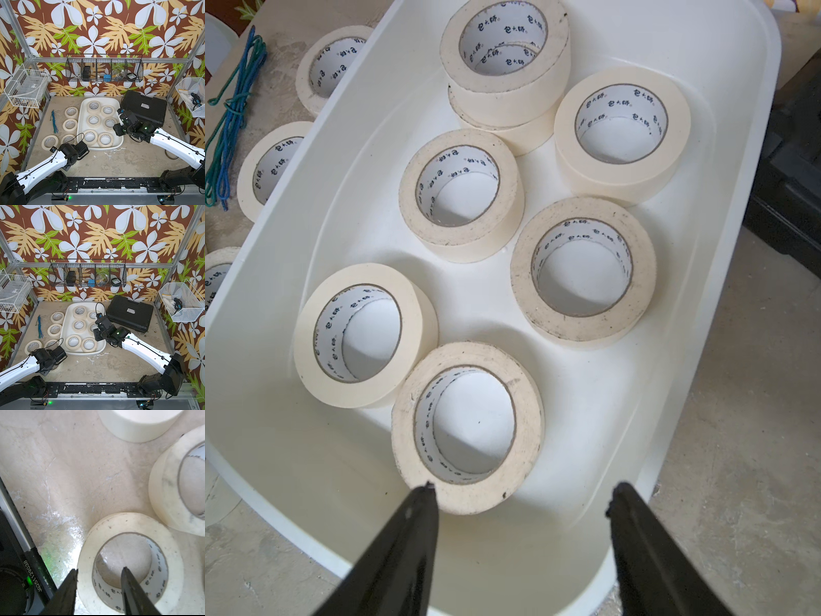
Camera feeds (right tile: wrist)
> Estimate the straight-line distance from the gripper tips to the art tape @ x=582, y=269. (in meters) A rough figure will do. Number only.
0.24
